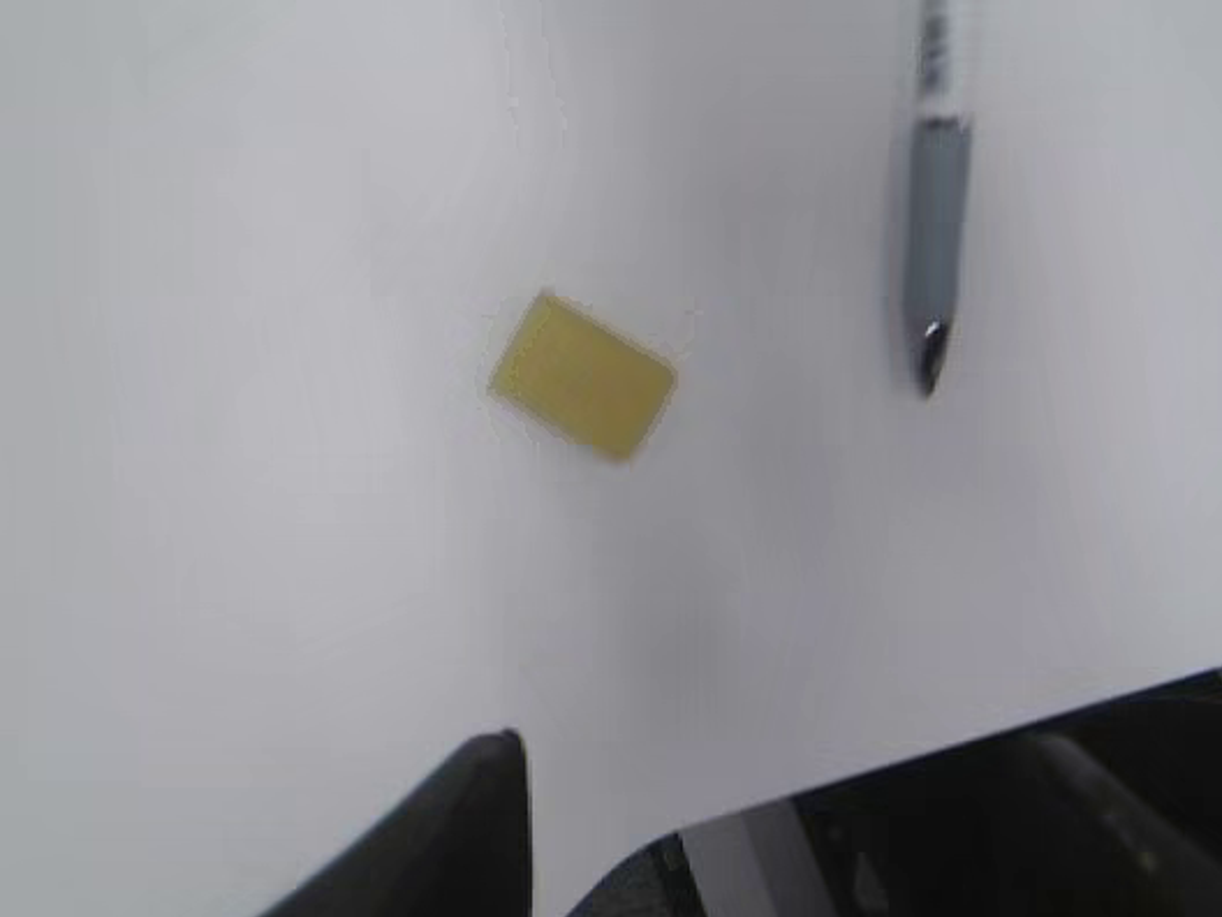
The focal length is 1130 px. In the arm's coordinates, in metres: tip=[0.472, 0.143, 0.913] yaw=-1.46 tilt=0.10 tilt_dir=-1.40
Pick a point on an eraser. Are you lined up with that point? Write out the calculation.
Eraser: pixel (568, 371)
Spot straight below the gripper: (697, 459)
Offset right in the image ~ -0.026 m
Offset up in the image ~ 0.023 m
Image right, in the arm's axes = (cos(yaw), sin(yaw)) = (cos(-1.46), sin(-1.46)) = (0.111, -0.994)
Image up, in the arm's axes = (-sin(yaw), cos(yaw)) = (0.994, 0.111)
Move = offset right * image right + offset up * image up = -0.026 * (0.111, -0.994) + 0.023 * (0.994, 0.111) = (0.020, 0.028) m
Target = tip + move = (0.472, 0.143) + (0.020, 0.028) = (0.492, 0.171) m
Length of the move = sqrt(0.020**2 + 0.028**2) = 0.034 m
Lined up (within 0.02 m)? 0.034 >= 0.02, so no
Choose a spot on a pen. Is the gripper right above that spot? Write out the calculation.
Pen: pixel (943, 93)
Spot straight below the gripper: (697, 459)
Offset right in the image ~ 0.047 m
Offset up in the image ~ 0.074 m
Image right, in the arm's axes = (cos(yaw), sin(yaw)) = (cos(-1.46), sin(-1.46)) = (0.111, -0.994)
Image up, in the arm's axes = (-sin(yaw), cos(yaw)) = (0.994, 0.111)
Move = offset right * image right + offset up * image up = 0.047 * (0.111, -0.994) + 0.074 * (0.994, 0.111) = (0.079, -0.039) m
Target = tip + move = (0.472, 0.143) + (0.079, -0.039) = (0.551, 0.104) m
Length of the move = sqrt(0.079**2 + (-0.039)**2) = 0.088 m
Lined up (within 0.02 m)? 0.088 >= 0.02, so no
